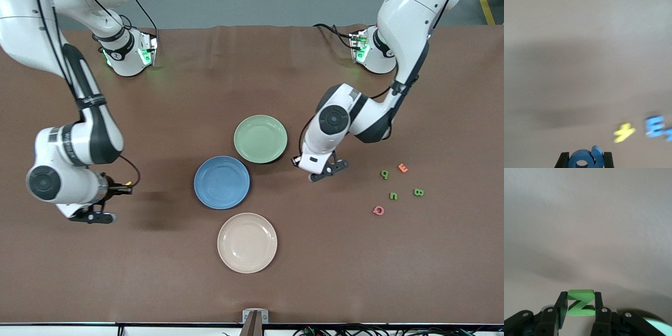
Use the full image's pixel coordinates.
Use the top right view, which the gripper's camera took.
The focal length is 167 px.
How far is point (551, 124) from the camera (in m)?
0.283
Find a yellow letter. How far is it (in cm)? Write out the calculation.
Position in the image: (623, 132)
Edges: (614, 139), (631, 125)
Span in the image = √((631 − 614)² + (139 − 125)²) = 22 px
Real span ≈ 4.0 cm
Depth = focal length × real span ÷ span in the image = 167 × 4.0 ÷ 22 = 30.4 cm
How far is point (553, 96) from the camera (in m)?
0.265
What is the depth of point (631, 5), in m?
0.222
